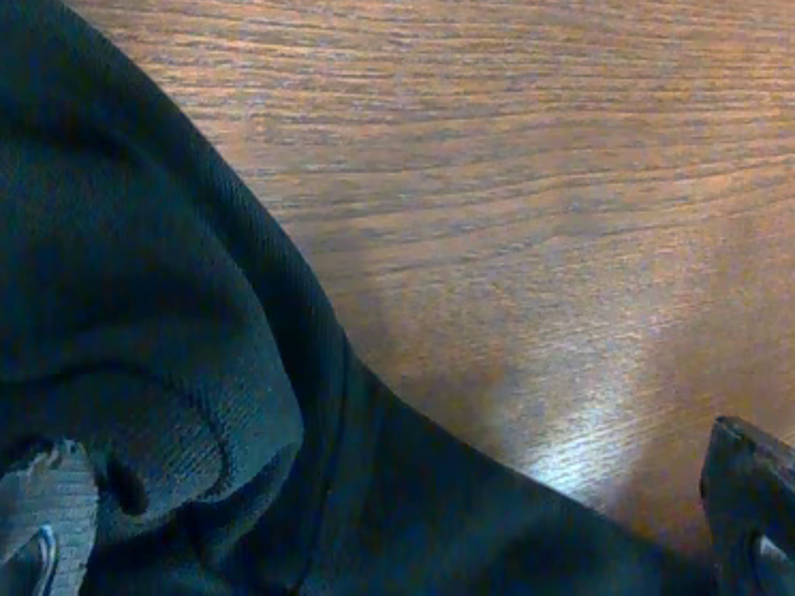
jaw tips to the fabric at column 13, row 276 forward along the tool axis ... 24 mm
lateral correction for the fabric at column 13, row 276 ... left
